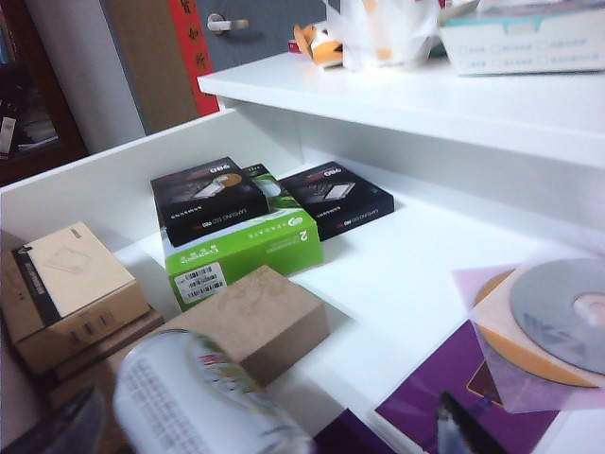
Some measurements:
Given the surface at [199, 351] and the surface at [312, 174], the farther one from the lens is the surface at [312, 174].
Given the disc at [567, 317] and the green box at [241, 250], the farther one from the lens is the green box.
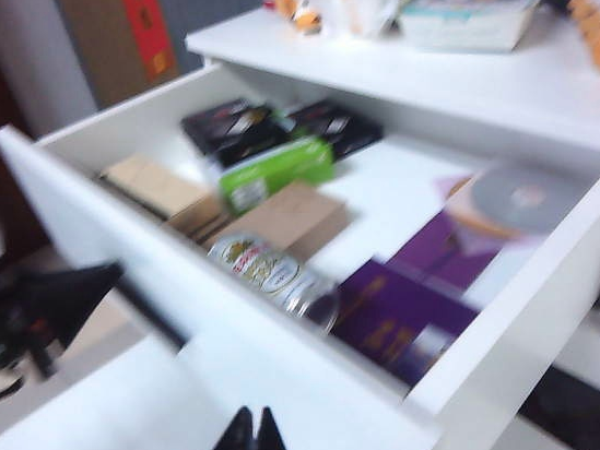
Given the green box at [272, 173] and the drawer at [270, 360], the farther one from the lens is the green box.
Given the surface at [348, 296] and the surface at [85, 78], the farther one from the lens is the surface at [85, 78].
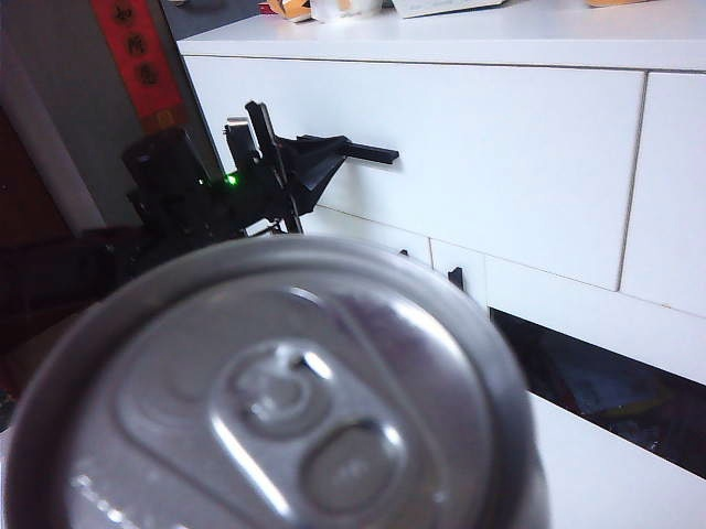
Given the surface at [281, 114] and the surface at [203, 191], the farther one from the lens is the surface at [281, 114].
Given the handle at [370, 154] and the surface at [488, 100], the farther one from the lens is the handle at [370, 154].
